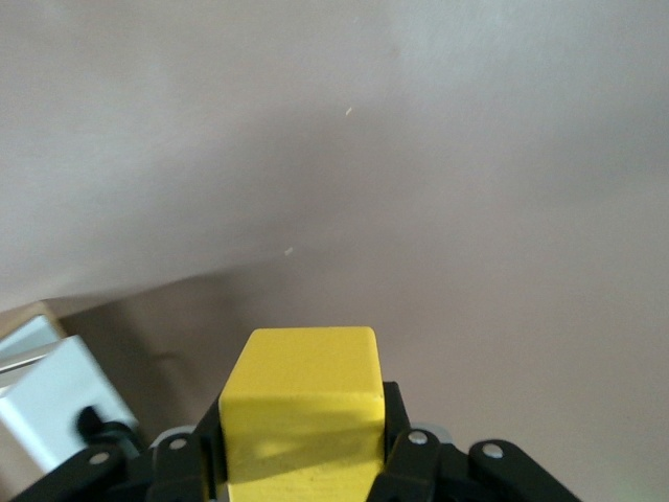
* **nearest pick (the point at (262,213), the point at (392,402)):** the point at (392,402)
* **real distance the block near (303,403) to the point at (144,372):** 47.2cm
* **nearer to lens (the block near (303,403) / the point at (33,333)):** the block near (303,403)
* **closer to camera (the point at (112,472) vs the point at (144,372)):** the point at (112,472)
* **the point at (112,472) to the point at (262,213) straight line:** 33.0cm
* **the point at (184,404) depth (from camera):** 52.7cm
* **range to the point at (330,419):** 12.0cm
